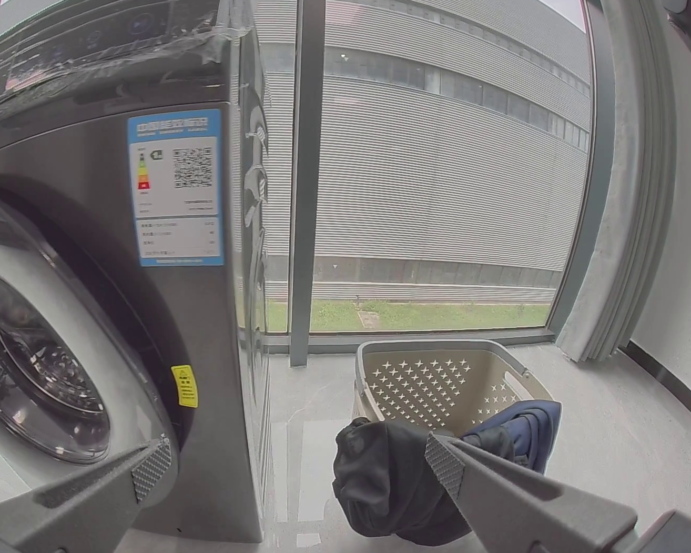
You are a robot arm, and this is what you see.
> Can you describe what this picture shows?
A two-fingered gripper is near dark clothing at a beige laundry basket, beside a grey front-loading washing machine and a large window.
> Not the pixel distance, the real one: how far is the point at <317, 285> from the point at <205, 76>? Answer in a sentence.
I'd say 94.4 centimetres.
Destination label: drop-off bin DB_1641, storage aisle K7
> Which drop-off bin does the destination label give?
The label gives drop-off bin DB_1641.
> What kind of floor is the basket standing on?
It is standing on a shiny, light-coloured floor.
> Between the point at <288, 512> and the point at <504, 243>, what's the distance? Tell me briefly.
approx 130.7 centimetres
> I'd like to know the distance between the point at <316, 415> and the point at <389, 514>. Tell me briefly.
Roughly 47.3 centimetres in a straight line.
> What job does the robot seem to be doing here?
Handling laundry
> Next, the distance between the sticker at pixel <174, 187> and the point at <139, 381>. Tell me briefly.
Around 14.5 centimetres.
